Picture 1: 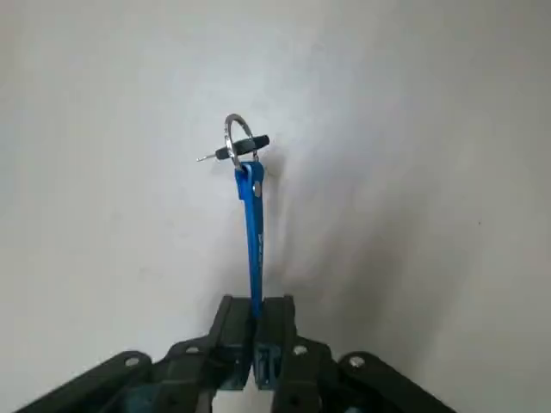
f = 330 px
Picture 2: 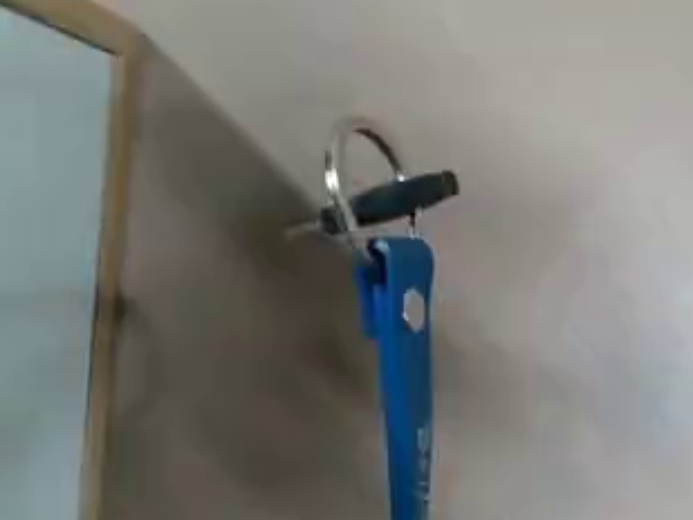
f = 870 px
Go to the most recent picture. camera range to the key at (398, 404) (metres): 0.134
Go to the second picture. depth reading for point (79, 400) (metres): 0.303
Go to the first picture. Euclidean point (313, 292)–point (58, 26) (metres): 0.253
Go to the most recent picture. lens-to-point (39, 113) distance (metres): 0.263
